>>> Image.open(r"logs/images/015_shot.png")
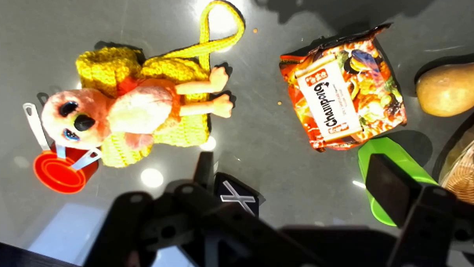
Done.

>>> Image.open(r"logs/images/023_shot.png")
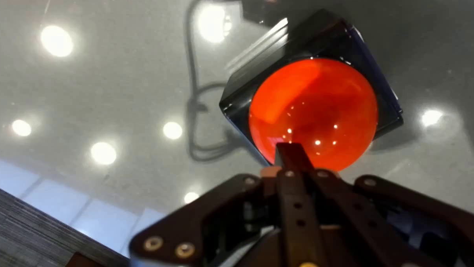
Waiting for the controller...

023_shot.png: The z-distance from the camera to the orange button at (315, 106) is 18.7 cm.
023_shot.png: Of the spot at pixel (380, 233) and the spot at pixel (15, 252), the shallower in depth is the spot at pixel (380, 233).
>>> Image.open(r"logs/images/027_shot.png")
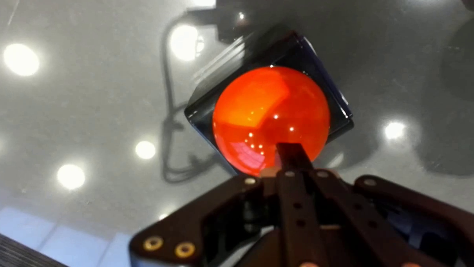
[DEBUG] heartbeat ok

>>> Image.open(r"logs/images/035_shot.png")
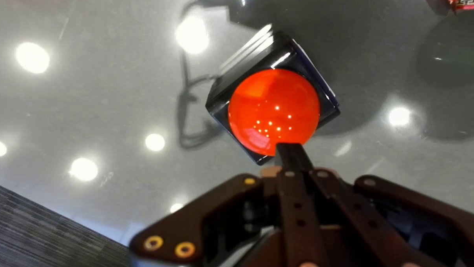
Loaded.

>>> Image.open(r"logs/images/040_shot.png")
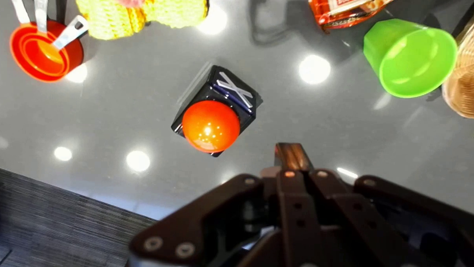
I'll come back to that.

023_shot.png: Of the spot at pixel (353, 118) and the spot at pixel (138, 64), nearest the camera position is the spot at pixel (353, 118).
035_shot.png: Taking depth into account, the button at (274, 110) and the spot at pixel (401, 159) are 24.3 cm apart.
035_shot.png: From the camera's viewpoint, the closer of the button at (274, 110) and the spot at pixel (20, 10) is the button at (274, 110).
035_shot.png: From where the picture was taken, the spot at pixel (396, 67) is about 34.3 cm away.
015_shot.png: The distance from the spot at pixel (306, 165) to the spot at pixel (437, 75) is 22.4 cm.
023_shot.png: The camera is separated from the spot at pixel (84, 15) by 27.6 cm.
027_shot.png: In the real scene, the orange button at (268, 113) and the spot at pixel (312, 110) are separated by 3.2 cm, point to point.
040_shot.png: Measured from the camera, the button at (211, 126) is 41.4 cm away.
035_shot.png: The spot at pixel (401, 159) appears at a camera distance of 39.8 cm.
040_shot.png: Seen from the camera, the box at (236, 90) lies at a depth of 45.2 cm.
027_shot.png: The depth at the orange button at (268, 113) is 20.3 cm.
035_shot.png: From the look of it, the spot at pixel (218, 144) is 39.8 cm from the camera.
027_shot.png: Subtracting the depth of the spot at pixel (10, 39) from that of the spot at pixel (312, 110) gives -8.1 cm.
